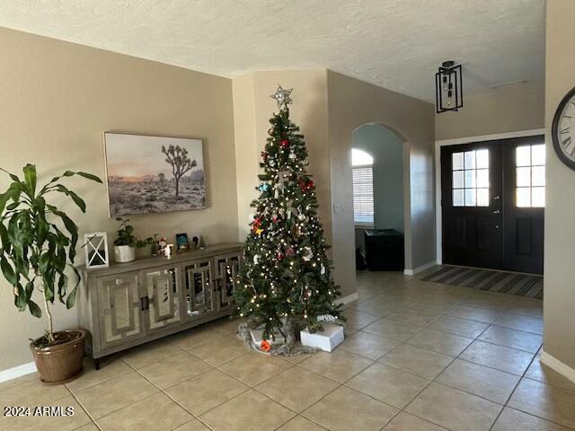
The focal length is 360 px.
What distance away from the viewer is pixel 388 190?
21.2 ft

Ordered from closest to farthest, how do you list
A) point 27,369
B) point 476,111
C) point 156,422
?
point 156,422 → point 27,369 → point 476,111

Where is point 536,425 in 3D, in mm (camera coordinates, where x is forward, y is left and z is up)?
(2068, -1434, -1206)

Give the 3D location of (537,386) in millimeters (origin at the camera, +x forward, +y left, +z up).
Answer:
(2451, -1705, -1166)

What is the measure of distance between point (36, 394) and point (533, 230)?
6.07 m

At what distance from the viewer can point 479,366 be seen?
2744mm

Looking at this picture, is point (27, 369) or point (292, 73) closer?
point (27, 369)

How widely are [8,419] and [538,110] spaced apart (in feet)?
21.7

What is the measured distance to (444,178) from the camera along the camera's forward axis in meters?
6.03

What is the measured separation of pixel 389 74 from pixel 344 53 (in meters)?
0.98

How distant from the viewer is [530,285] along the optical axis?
187 inches

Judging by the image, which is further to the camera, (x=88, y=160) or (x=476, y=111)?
(x=476, y=111)

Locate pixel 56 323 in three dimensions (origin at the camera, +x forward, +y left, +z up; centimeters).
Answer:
(306, 197, -92)

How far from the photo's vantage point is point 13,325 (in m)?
2.88

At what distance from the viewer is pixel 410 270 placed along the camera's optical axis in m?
5.60

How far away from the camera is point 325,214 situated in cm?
412

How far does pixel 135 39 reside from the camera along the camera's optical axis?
3135 millimetres

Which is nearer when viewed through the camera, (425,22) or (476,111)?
(425,22)

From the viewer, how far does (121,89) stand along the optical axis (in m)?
3.41

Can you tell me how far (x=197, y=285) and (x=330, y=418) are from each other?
6.03 ft

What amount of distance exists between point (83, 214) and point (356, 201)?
16.4ft

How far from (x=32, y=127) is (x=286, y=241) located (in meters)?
2.29

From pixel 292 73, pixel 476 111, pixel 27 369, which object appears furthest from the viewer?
pixel 476 111
